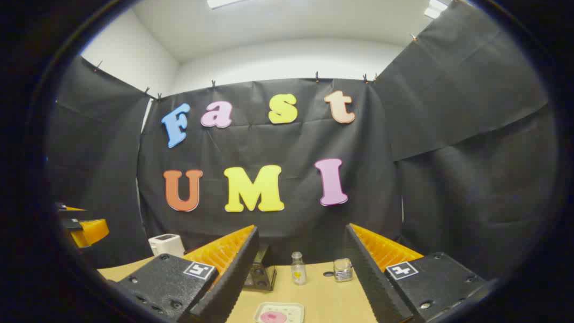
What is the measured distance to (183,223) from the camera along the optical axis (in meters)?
0.932

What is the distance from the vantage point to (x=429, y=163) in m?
0.635

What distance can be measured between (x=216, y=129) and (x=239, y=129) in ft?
0.558

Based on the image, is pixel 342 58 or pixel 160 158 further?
pixel 342 58

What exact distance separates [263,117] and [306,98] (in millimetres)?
341

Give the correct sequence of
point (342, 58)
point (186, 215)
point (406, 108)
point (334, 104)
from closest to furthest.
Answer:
point (406, 108) → point (186, 215) → point (334, 104) → point (342, 58)

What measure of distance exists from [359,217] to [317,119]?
0.749 metres

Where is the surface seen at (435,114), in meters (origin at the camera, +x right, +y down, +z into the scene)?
(0.703, -0.258, 0.565)

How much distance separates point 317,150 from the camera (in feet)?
3.410

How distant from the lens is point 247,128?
1095 mm

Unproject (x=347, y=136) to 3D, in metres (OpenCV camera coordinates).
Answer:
(0.377, -0.177, 1.032)

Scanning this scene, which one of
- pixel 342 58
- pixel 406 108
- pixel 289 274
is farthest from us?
pixel 342 58

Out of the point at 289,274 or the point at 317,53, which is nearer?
the point at 289,274

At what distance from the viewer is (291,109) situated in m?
1.127

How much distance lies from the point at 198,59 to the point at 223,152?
219.2 cm

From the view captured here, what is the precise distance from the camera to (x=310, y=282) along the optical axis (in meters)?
0.577

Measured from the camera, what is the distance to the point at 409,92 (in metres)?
0.736

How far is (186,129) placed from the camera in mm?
1095

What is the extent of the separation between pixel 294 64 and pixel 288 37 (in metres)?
0.735

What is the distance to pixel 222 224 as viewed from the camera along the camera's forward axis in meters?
0.944

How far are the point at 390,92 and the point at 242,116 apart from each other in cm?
103.0

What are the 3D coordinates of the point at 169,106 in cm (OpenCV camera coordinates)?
(-101.4, -52.3, 115.0)

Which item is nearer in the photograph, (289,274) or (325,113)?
(289,274)
